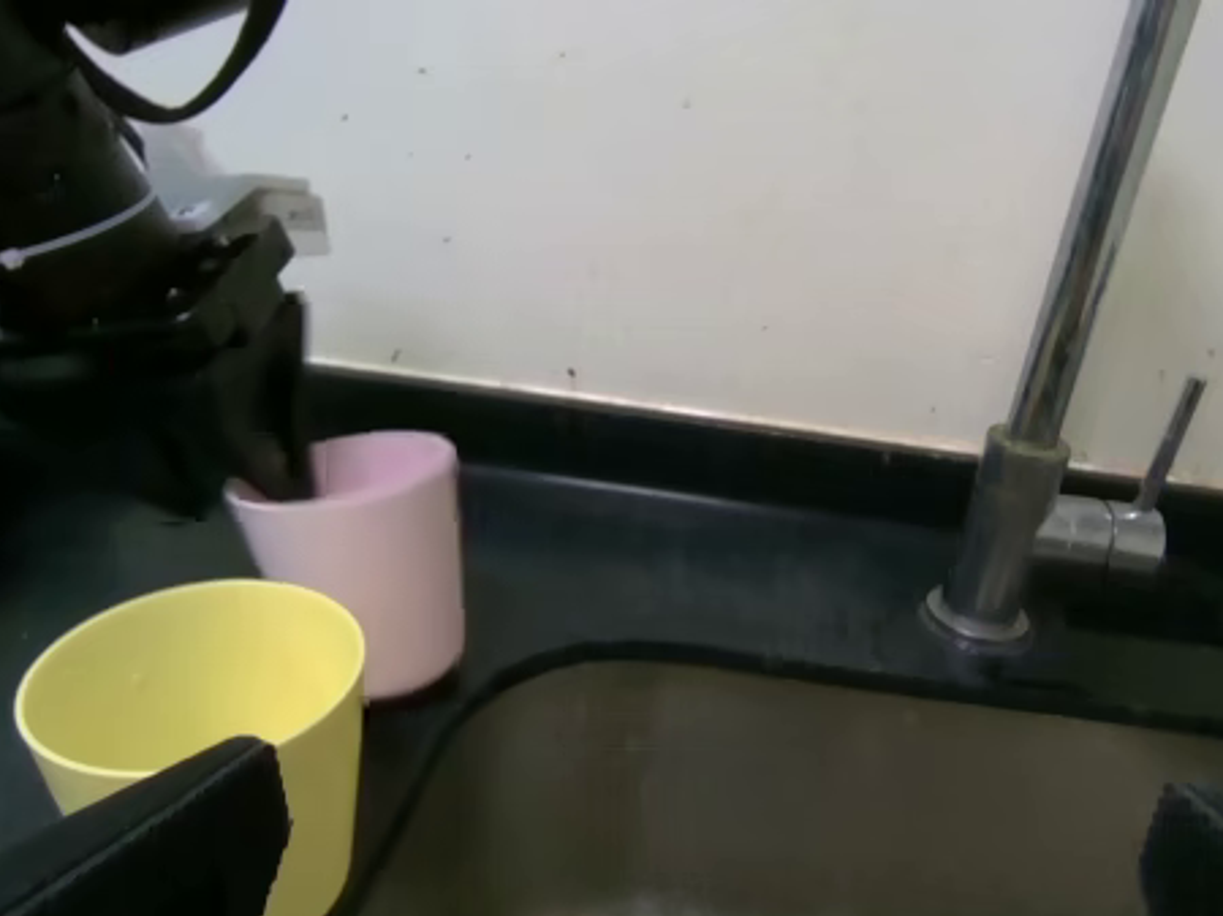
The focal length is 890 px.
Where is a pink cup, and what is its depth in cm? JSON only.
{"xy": [357, 542], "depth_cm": 26.0}
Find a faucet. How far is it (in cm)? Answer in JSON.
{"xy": [1028, 525], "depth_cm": 33.6}
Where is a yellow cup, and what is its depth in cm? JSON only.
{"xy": [213, 661], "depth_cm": 23.9}
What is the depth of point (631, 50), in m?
0.365
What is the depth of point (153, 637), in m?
0.229
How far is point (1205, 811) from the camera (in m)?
0.087
